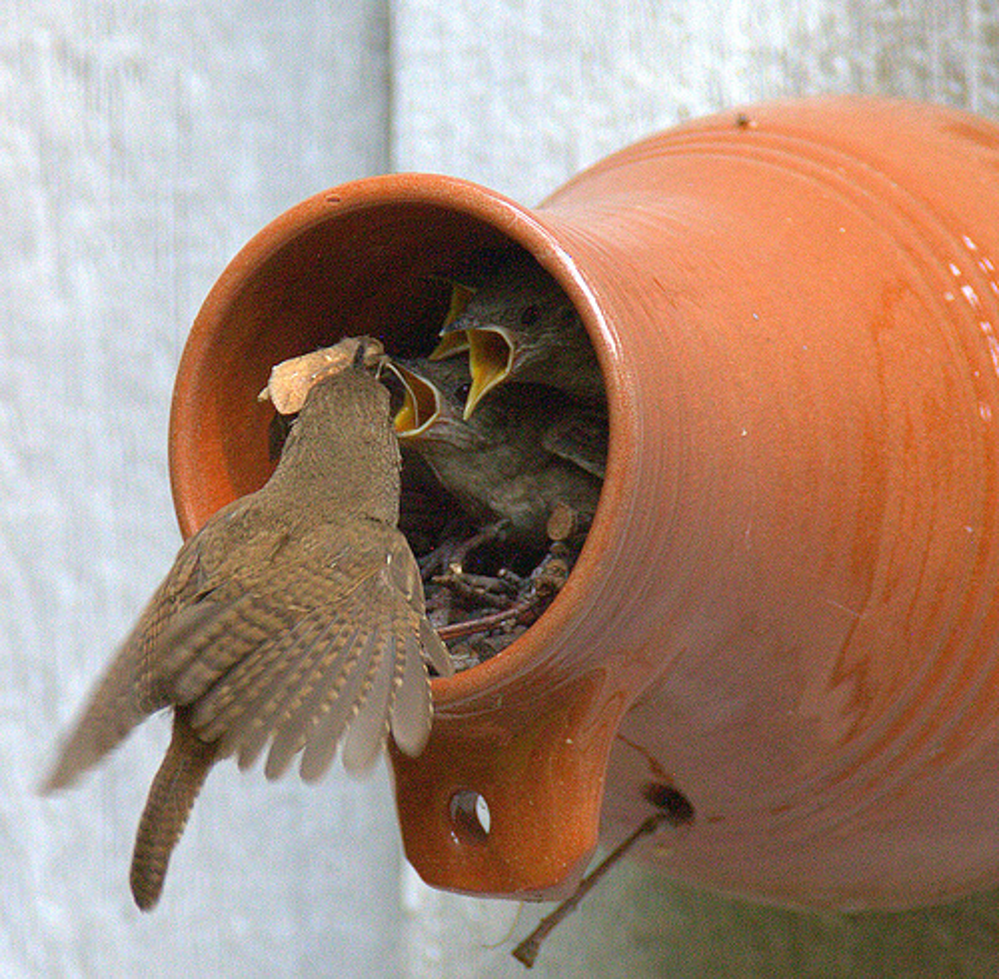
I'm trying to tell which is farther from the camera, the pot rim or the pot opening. The pot opening.
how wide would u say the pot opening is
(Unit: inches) 3.3 inches.
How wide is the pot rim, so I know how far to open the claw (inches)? 3.1 inches.
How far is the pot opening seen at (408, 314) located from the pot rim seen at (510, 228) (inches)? 3.3 inches.
